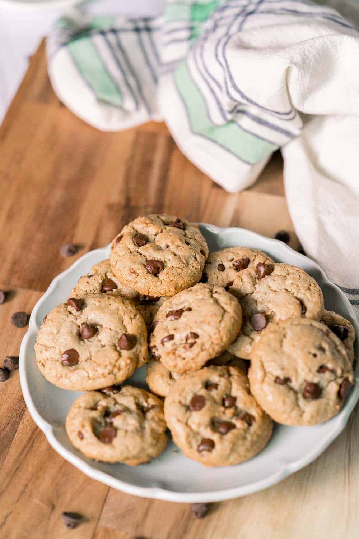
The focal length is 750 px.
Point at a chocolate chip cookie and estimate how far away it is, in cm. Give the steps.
Position in the image: (91, 343)
Edges: (36, 359), (145, 325)
Span in the image = sqrt((145 - 36)^2 + (359 - 325)^2) = 114 px
True span ≈ 7.7 cm
Distance from the camera = focal length * true span / span in the image = 750 * 7.7 / 114 = 50.7 cm
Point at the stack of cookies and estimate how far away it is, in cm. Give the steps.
Position in the image: (192, 348)
Edges: (35, 344), (352, 353)
Span in the image = sqrt((352 - 35)^2 + (353 - 344)^2) = 317 px
True span ≈ 20.9 cm
Distance from the camera = focal length * true span / span in the image = 750 * 20.9 / 317 = 49.4 cm
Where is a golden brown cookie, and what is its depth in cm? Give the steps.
Position in the image: (299, 372)
Edges: (281, 321), (318, 422)
Span in the image = sqrt((318 - 281)^2 + (422 - 321)^2) = 108 px
True span ≈ 6.8 cm
Distance from the camera = focal length * true span / span in the image = 750 * 6.8 / 108 = 47.2 cm
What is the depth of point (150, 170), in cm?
70.4
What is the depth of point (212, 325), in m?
0.484
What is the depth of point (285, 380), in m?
0.470
